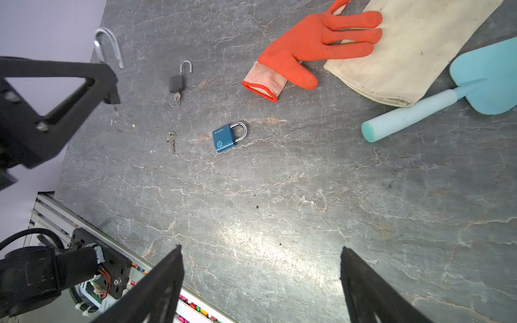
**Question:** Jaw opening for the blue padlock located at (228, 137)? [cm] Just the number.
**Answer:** 3.8

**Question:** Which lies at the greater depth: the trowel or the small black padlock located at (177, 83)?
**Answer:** small black padlock

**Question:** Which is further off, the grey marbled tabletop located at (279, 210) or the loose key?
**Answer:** loose key

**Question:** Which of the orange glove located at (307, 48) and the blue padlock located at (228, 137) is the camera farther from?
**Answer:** blue padlock

